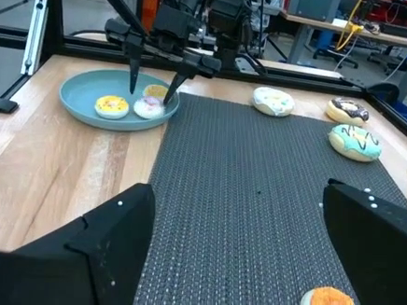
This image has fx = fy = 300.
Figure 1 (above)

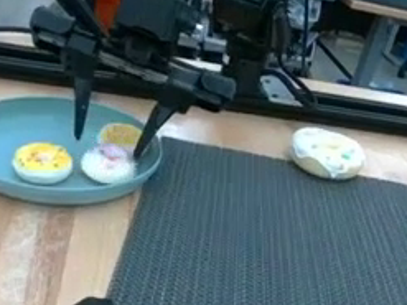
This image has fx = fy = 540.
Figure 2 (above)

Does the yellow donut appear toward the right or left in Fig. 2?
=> left
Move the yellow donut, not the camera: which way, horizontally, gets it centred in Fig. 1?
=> right
